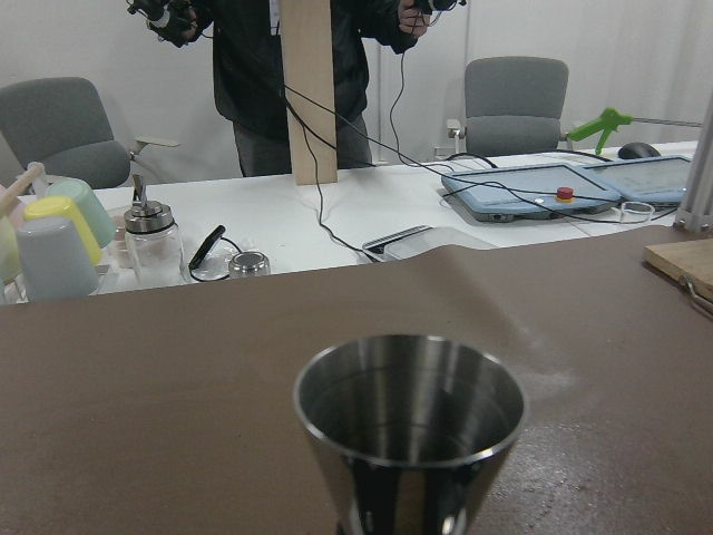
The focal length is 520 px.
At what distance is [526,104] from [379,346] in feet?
7.683

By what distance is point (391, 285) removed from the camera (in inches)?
21.57

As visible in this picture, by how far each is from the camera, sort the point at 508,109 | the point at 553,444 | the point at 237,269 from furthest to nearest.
the point at 508,109 > the point at 237,269 > the point at 553,444

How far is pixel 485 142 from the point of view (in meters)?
2.321

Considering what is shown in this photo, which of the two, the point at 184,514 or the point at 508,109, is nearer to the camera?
the point at 184,514

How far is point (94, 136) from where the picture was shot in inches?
77.46

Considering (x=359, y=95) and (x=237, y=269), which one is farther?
(x=359, y=95)

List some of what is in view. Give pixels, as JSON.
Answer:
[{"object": "steel jigger", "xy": [410, 417]}]

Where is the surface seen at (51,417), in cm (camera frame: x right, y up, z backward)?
(-22.6, -10.9, -38.2)

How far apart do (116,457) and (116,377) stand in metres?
0.090

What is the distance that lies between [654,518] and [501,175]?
0.884m

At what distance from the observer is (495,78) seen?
225.9 cm

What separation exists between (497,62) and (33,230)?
2.111 meters

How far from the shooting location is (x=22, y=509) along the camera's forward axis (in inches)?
12.31

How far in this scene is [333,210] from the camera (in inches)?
40.41

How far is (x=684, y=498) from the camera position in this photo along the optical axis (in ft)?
1.034

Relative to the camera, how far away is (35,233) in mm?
546

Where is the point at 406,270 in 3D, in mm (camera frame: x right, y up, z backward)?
(55, 0, -579)
